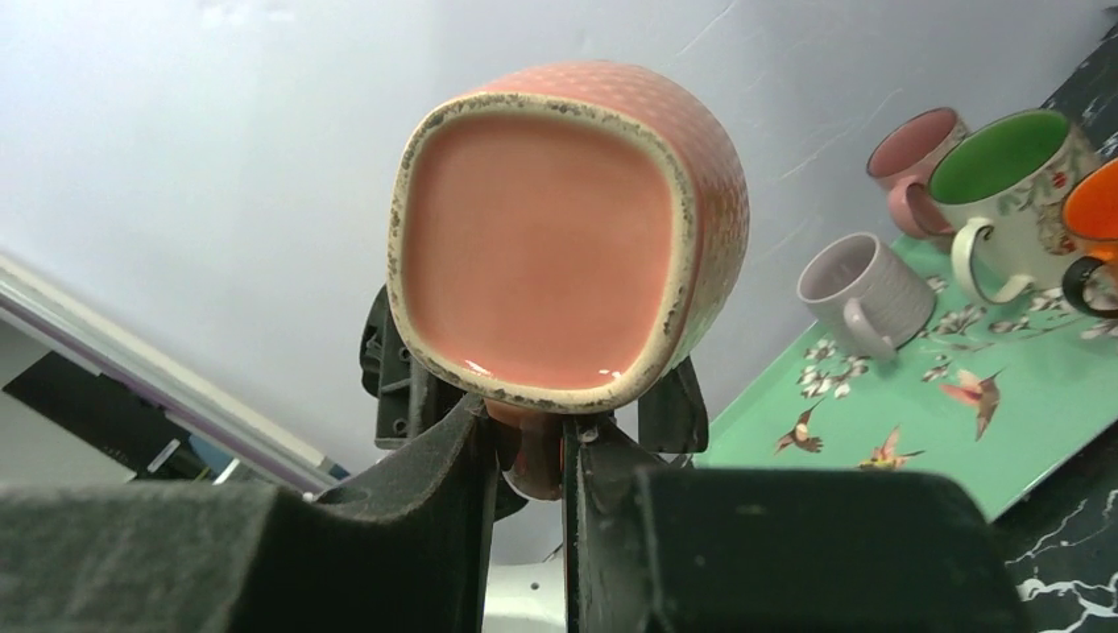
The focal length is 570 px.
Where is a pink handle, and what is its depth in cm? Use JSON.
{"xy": [910, 197], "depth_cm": 51.2}
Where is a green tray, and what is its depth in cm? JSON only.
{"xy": [1030, 342], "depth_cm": 45.0}
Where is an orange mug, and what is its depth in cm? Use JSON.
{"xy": [1092, 201], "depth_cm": 39.0}
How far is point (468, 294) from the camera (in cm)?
9.2
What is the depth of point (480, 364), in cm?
9.5
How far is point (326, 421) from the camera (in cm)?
72.9
